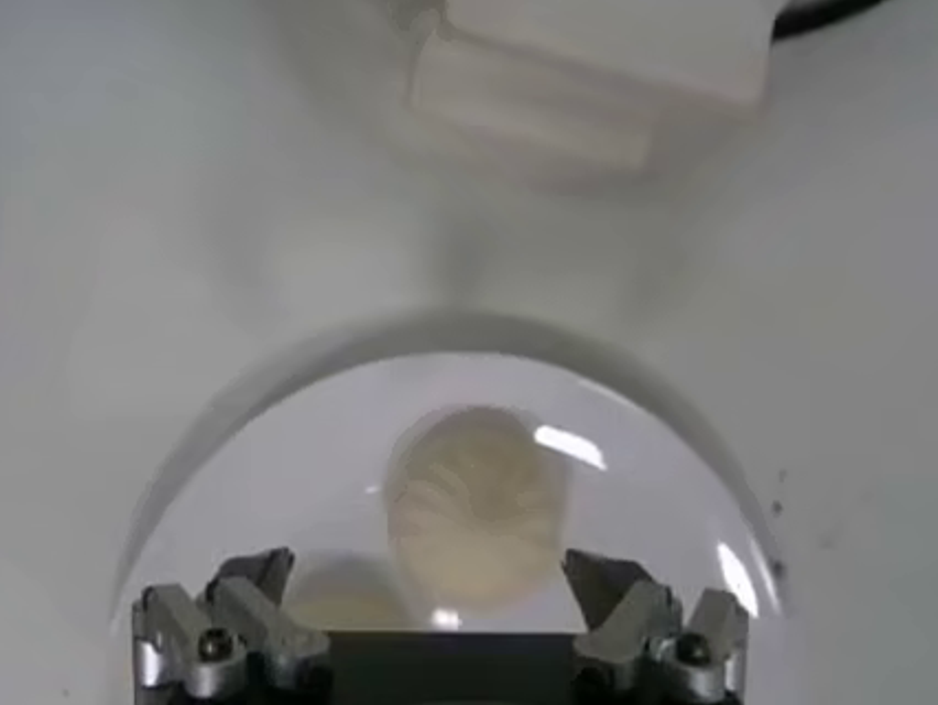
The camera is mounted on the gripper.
Grasp planning: width of the bun? Spell it out.
eighty-seven millimetres
